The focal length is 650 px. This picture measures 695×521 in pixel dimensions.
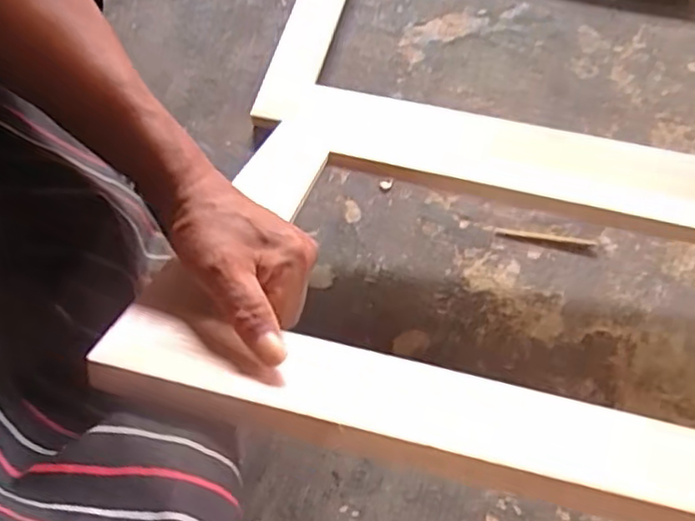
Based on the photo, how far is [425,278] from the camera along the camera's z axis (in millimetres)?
688

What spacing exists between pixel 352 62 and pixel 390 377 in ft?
1.812

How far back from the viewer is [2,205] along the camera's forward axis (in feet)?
1.342

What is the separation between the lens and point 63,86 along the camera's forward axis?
0.382 meters

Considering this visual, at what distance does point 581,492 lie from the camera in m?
0.330

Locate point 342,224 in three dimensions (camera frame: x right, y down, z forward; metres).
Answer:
(-0.006, -0.041, 0.724)

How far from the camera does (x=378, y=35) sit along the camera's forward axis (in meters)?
0.850

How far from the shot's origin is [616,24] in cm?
83.8

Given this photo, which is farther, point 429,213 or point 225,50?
point 225,50

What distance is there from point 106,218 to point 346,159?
26.9 cm

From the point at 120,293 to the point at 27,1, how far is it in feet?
0.578

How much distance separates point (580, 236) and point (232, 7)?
0.540 m

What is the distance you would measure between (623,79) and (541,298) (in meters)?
0.325

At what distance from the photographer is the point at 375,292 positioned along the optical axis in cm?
68.6

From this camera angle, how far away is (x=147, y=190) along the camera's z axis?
15.73 inches

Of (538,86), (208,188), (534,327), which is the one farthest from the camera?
(538,86)

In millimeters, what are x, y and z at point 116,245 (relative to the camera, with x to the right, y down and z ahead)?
(-149, -9, 420)

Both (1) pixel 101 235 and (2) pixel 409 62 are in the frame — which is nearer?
(1) pixel 101 235

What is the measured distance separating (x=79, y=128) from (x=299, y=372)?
0.201 meters

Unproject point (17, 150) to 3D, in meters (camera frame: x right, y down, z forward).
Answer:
(-0.207, -0.069, 0.407)

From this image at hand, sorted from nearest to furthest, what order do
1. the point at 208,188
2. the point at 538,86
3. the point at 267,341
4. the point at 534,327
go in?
the point at 267,341 → the point at 208,188 → the point at 534,327 → the point at 538,86

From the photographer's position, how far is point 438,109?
757 mm
